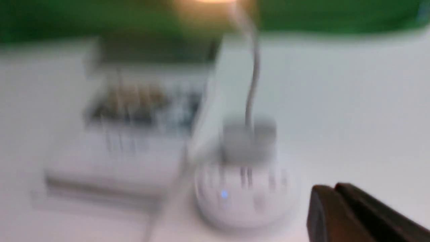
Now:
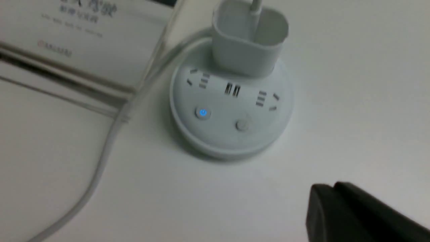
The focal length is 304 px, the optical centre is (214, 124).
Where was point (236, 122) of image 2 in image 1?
[253, 198]
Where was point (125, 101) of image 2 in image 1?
[159, 199]
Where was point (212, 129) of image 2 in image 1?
[233, 208]
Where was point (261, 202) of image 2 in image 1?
out of view
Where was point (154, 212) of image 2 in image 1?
out of view
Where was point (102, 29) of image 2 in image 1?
[137, 147]
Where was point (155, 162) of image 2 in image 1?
out of view
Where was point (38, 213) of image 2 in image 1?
out of view
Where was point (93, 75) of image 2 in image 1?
[132, 182]
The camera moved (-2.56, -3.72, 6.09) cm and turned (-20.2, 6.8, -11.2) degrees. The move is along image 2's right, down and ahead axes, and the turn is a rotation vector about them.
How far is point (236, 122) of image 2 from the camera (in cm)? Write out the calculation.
Match in image 1: (253, 198)
Lens distortion: small
Corrected for the turn = (253, 198) rotated by (20.2, -6.8, 11.2) degrees = (212, 92)
Shift in y = 92 - 122 = -30 px
Pixels from centre = 92 - 124 = -32 px
Depth = (focal length × move down - pixels from centre × move ahead) / shift = (304 × (-3.72) - (-32) × 6.09) / (-30) = (-1130.88 - (-194.88)) / (-30) = -936 / (-30) = 31.2 cm
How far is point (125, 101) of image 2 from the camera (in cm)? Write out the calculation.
Match in image 1: (159, 199)
Lens distortion: small
Corrected for the turn = (159, 199) rotated by (20.2, -6.8, 11.2) degrees = (119, 76)
Shift in y = 76 - 101 = -25 px
Pixels from centre = 76 - 124 = -48 px
Depth = (focal length × move down - pixels from centre × move ahead) / shift = (304 × (-3.72) - (-48) × 6.09) / (-25) = (-1130.88 - (-292.32)) / (-25) = -838.56 / (-25) = 33.5 cm
